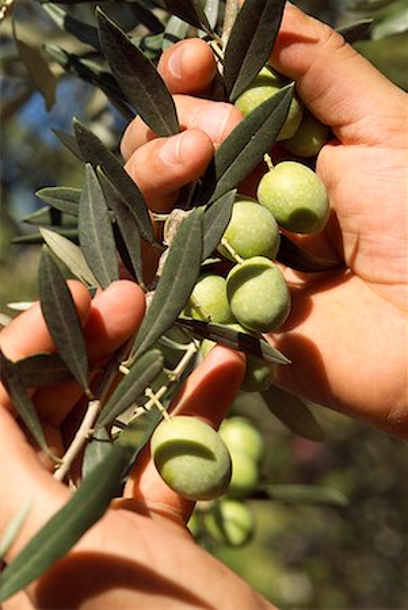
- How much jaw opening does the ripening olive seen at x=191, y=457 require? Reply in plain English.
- To fit around the ripening olive seen at x=191, y=457, the fingers should spread 2 cm.
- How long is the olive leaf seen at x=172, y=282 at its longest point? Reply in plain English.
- The span of the olive leaf seen at x=172, y=282 along its longest direction is 5 cm.
